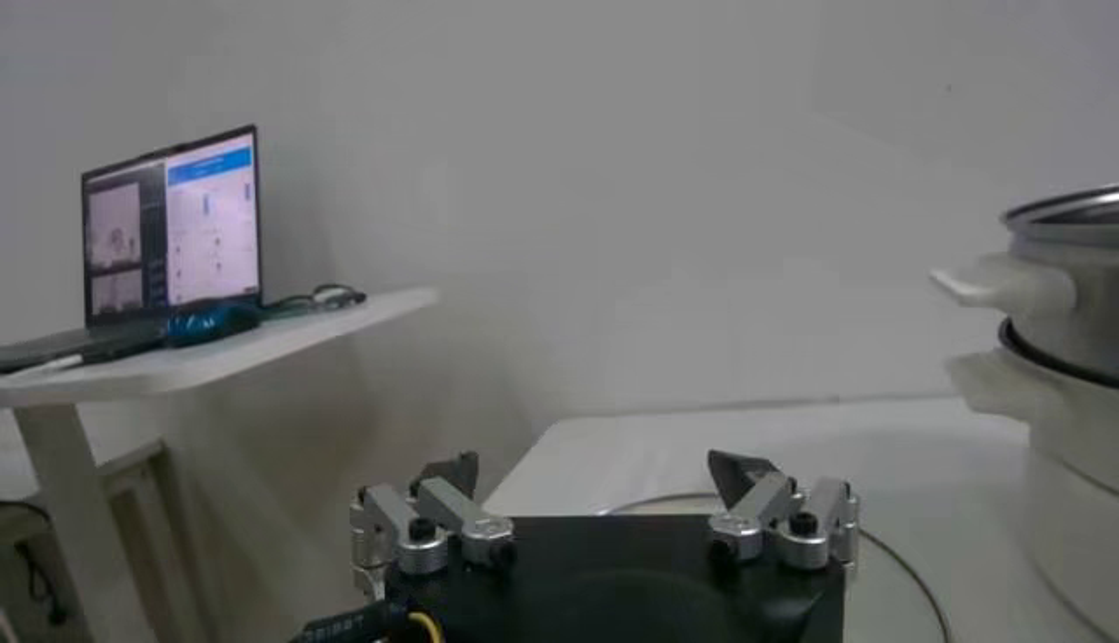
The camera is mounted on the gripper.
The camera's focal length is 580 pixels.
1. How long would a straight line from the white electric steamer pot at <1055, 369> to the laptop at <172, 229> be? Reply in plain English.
Close to 39 inches.
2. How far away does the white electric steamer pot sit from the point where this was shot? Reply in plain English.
I'd say 11 inches.
